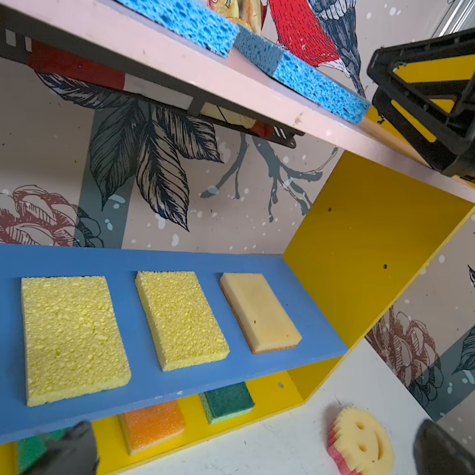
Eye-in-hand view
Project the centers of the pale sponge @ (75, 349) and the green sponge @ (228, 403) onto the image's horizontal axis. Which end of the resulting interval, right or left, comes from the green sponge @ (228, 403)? right
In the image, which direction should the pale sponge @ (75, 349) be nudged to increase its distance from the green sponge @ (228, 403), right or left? left
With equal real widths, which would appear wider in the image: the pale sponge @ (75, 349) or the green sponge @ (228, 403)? the pale sponge
